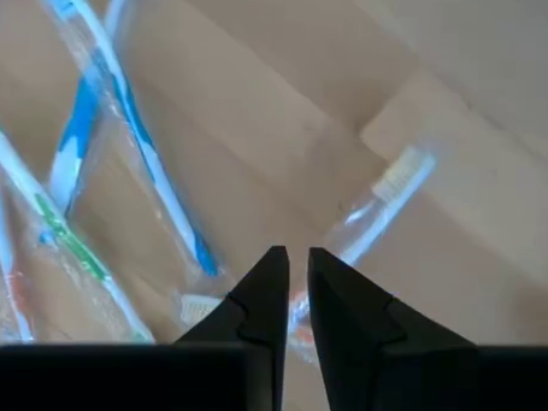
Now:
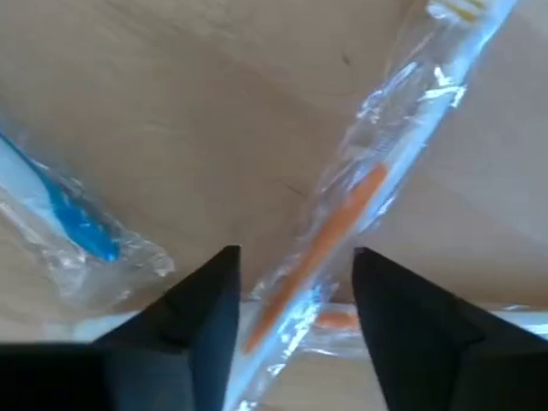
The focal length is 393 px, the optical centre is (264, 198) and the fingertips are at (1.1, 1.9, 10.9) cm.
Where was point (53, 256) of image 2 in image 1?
[188, 266]
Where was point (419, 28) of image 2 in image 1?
[368, 197]
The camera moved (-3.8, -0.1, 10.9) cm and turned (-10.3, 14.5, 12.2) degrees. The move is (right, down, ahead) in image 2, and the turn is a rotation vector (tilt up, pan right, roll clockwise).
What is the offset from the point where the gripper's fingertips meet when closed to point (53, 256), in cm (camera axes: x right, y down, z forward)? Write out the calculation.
Same point in image 1: (188, 266)
Lens distortion: small, but the parallax is too slight for a reliable depth
Depth ≈ 10.3 cm
Right of the camera = (x − centre x) × depth ÷ focal length = (53 − 264) × 10.3 ÷ 393 = -5.5 cm
Down from the camera = (y − centre y) × depth ÷ focal length = (256 − 198) × 10.3 ÷ 393 = 1.5 cm
From the fingertips = (right, down, depth) − fingertips = (-5.5, 1.5, 10.3) − (1.1, 1.9, 10.9) = (-6.6, -0.4, -0.6) cm
Between the fingers? no
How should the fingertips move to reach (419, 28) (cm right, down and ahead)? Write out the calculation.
Same point in image 1: (368, 197)
Lens distortion: small
Without the rotation = (368, 197) rotated by (10.3, -14.5, -12.2) degrees = (258, 116)
Shift in x = 258 − 419 = -161 px
Pixels from centre = 258 − 264 = -6 px
Depth = (focal length × move right − pixels from centre × move ahead) ÷ shift = (393 × (-3.8) − (-6) × 10.9) ÷ (-161) = (-1493.4 − (-65.4)) ÷ (-161) = -1428 ÷ (-161) = 8.9 cm
Right of the camera = (x − centre x) × depth ÷ focal length = (419 − 264) × 8.9 ÷ 393 = 3.5 cm
Down from the camera = (y − centre y) × depth ÷ focal length = (28 − 198) × 8.9 ÷ 393 = -3.8 cm
From the fingertips = (right, down, depth) − fingertips = (3.5, -3.8, 8.9) − (1.1, 1.9, 10.9) = (2.4, -5.7, -2.0) cm
Between the fingers? no
